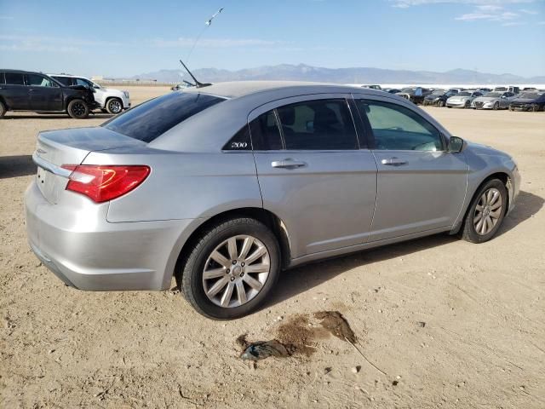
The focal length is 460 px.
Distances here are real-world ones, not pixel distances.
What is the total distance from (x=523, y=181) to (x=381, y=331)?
6.14 metres

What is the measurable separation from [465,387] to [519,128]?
61.2ft

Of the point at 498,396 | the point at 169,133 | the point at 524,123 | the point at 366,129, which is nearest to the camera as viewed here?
the point at 498,396

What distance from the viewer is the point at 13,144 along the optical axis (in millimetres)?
11188

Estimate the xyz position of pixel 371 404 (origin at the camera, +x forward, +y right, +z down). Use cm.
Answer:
(253, 54, 109)

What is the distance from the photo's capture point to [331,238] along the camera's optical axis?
3.73 m

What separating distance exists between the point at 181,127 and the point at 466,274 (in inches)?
112

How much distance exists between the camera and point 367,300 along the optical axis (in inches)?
145

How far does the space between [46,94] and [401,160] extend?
1698 cm

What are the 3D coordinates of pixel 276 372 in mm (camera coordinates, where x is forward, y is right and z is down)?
(2770, 23, 1005)

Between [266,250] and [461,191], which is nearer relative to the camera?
[266,250]

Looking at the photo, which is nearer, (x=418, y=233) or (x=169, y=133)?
(x=169, y=133)

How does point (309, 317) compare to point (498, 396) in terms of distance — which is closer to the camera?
point (498, 396)

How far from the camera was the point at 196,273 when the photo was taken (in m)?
3.08

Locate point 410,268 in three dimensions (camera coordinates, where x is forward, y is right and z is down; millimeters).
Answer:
(4297, 1283, 596)

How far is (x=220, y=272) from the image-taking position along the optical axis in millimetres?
3193

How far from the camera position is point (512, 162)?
5.17 meters

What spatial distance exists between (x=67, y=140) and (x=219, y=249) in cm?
128

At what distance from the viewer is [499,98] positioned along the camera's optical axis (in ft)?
115

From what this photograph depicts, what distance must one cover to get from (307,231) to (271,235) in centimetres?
35

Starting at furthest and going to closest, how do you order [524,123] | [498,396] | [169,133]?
[524,123] → [169,133] → [498,396]

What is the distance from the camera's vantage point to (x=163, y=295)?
3680mm

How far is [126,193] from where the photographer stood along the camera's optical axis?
2.79 meters
